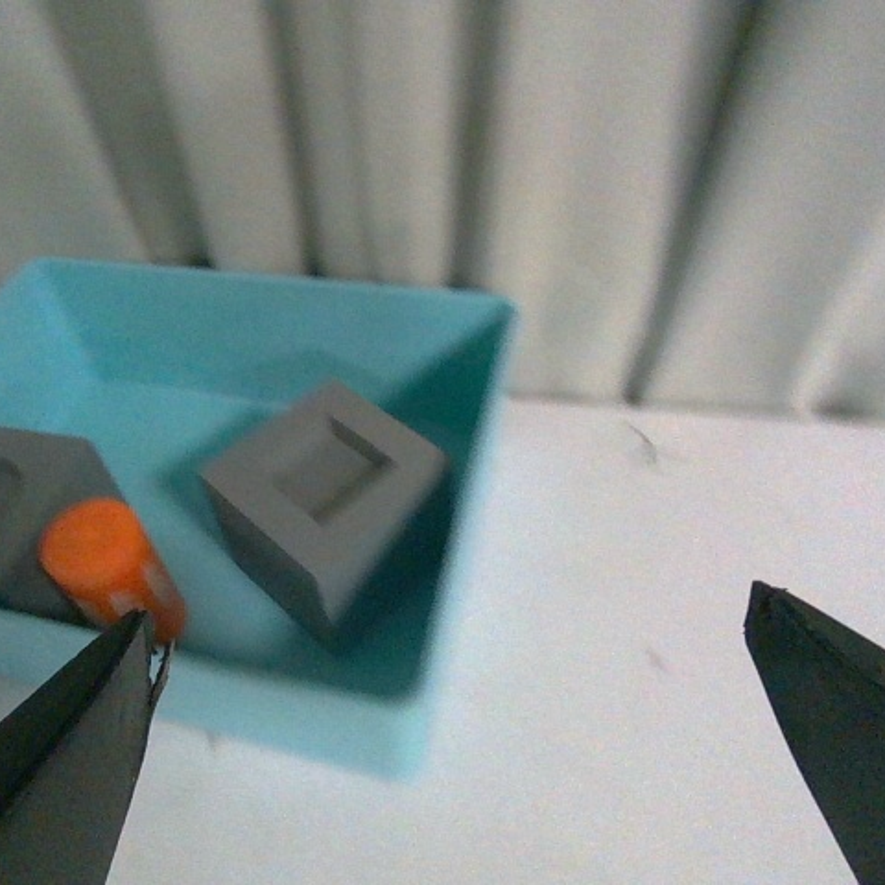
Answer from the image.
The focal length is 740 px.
Operator: What is the depth gap between the gripper fingertips and the square-recess cube at pixel (314, 496), along the approach direction only? Give it in m.
Robot: 0.218 meters.
Operator: Gripper needs to go left or right to reach the square-recess cube at pixel (314, 496)?
Robot: Left.
